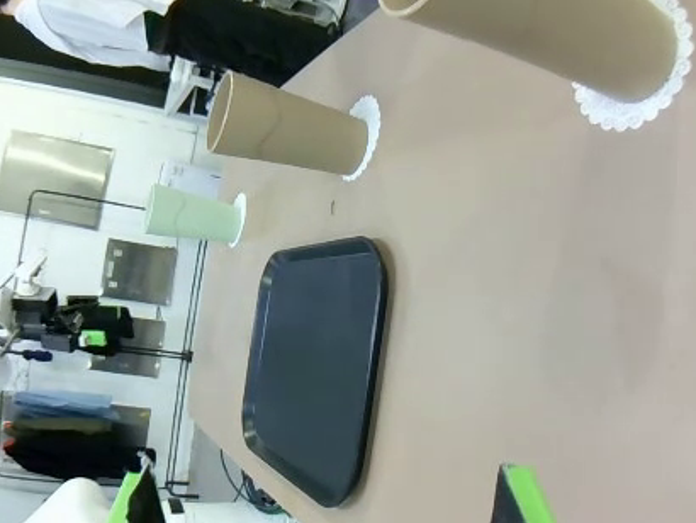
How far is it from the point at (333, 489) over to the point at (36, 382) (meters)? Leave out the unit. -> 4.00
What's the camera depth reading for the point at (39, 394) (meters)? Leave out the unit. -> 3.87
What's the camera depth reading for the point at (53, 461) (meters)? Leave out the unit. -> 3.77
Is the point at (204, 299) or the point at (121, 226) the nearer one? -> point at (204, 299)
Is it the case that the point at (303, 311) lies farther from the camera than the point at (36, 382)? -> no
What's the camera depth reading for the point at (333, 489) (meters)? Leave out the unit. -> 0.56
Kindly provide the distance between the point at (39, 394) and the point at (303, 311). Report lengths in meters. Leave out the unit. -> 3.89
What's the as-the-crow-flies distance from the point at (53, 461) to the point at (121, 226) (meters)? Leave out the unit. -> 1.75
